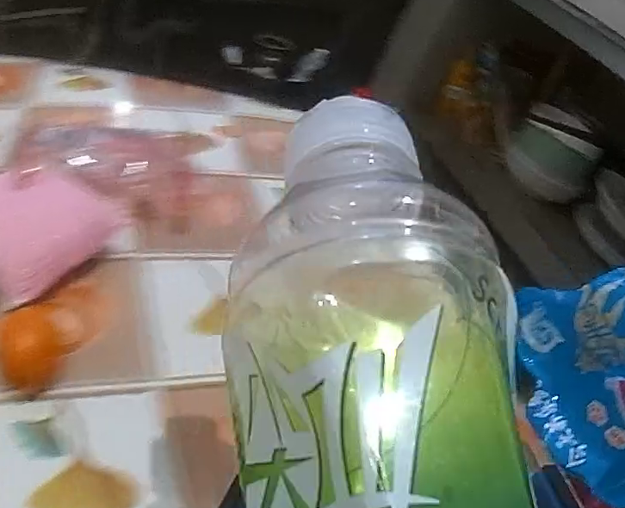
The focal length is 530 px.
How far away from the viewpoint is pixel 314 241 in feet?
0.379

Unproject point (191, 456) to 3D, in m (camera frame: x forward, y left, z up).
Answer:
(0.236, 0.060, -0.094)

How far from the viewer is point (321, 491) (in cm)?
8.4

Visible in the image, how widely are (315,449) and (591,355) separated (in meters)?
0.140

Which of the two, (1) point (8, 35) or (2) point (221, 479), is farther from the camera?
(1) point (8, 35)

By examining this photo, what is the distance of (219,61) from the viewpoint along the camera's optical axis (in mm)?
1183

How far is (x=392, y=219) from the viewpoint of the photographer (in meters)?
0.118

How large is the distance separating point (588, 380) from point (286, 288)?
0.452 feet

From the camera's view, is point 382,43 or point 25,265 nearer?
point 25,265

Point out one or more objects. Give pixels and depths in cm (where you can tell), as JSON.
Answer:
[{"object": "empty green-labelled plastic bottle", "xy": [392, 460], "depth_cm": 8.4}, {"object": "clear wrapper", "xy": [116, 158]}, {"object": "pink sponge", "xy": [30, 232], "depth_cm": 27.4}]

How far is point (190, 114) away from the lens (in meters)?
0.477

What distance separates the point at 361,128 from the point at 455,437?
10.0 cm

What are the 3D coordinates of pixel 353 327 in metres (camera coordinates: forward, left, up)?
(0.099, -0.008, -0.014)

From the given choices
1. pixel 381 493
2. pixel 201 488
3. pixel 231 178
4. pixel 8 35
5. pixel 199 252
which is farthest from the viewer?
pixel 8 35

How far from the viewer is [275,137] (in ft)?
1.619

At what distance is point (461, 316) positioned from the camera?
0.337 feet

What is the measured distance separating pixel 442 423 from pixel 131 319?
0.775ft

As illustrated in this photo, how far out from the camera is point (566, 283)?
744mm
